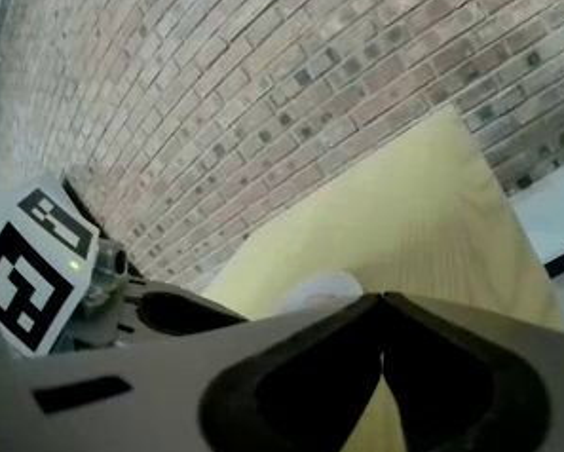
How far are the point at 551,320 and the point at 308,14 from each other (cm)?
77.4
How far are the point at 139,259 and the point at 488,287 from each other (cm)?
164.3
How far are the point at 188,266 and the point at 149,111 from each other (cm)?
69.3
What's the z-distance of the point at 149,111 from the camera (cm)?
98.8
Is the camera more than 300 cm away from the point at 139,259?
nope
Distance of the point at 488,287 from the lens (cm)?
12.6
